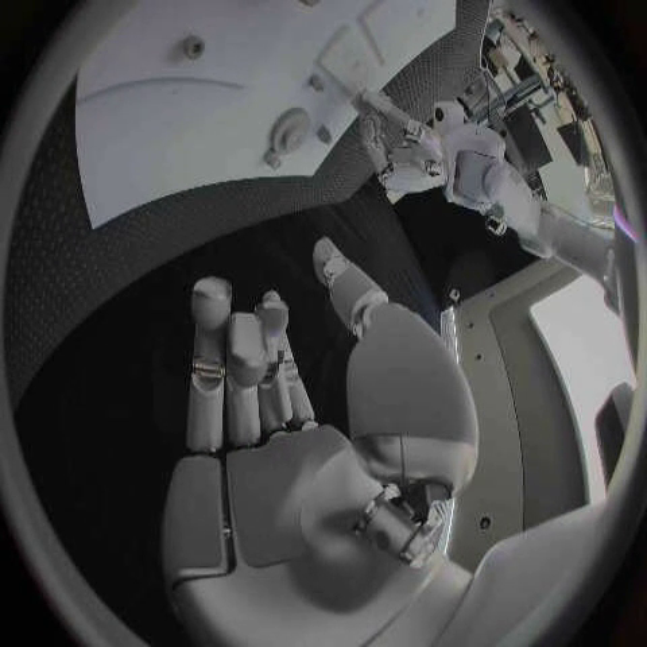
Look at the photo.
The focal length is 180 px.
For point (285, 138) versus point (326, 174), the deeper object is point (326, 174).
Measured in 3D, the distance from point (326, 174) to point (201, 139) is 35 cm.
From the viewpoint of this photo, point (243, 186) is 25 cm away.
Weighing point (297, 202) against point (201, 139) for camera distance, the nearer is point (201, 139).
